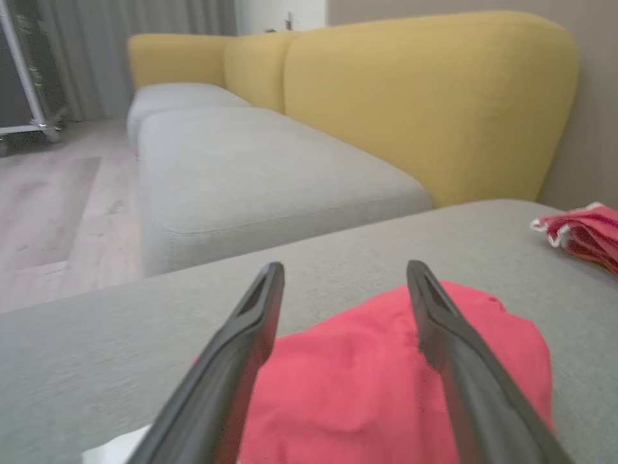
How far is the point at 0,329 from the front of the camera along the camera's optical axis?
0.833 ft

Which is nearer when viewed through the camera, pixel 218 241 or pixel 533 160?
pixel 218 241

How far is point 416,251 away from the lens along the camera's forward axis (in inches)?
13.72

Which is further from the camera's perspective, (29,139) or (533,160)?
(29,139)

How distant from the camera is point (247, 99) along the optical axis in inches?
78.47

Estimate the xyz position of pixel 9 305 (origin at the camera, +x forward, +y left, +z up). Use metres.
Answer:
(0.854, 0.770, -0.189)

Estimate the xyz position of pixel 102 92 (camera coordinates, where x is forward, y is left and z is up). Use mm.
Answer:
(2936, 1795, 1214)

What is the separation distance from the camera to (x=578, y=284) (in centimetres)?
29.5

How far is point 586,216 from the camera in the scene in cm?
30.7

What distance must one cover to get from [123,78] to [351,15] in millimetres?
2371

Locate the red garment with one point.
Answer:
(351, 374)

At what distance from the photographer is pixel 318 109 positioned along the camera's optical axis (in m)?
1.212

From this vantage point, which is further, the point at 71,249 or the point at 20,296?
the point at 71,249

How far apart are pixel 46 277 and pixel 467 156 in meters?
1.179

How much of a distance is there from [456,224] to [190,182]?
472mm

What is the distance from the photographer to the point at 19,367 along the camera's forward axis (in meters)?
0.221

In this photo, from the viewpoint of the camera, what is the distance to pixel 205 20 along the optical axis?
3.026 metres

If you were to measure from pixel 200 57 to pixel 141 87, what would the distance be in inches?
18.36
